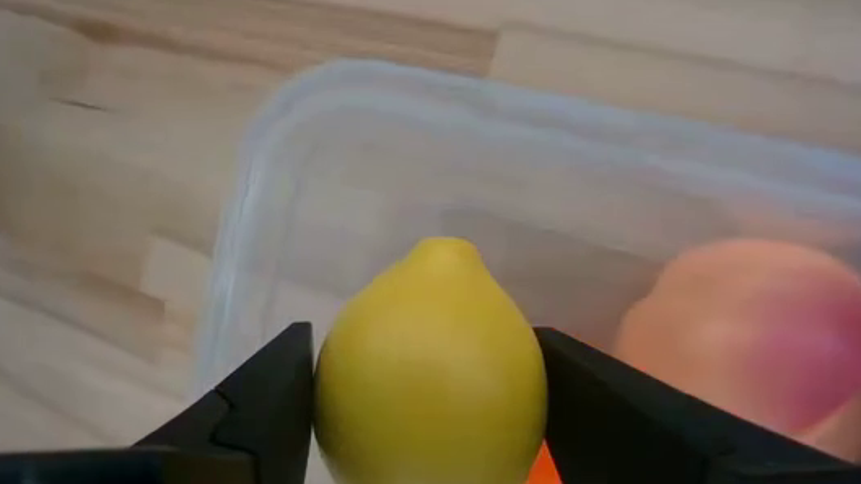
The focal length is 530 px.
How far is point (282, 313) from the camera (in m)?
0.195
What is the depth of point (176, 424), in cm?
6.5
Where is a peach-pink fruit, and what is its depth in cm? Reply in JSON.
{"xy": [767, 341], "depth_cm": 11.2}
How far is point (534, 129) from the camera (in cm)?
16.4
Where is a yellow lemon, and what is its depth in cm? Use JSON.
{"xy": [430, 390], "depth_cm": 8.6}
